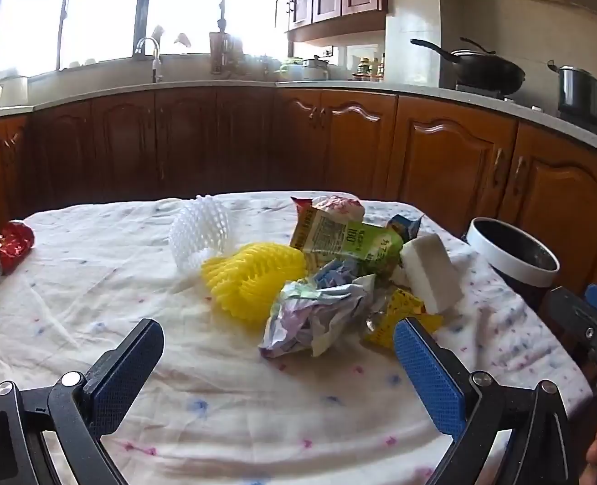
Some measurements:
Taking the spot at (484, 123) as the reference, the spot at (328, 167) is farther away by 66.0cm.
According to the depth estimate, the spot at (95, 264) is 29.0cm from the camera.
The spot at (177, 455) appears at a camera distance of 12.7cm.
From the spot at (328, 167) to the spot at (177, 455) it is 128.3cm.
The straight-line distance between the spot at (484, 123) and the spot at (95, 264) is 95.2cm.
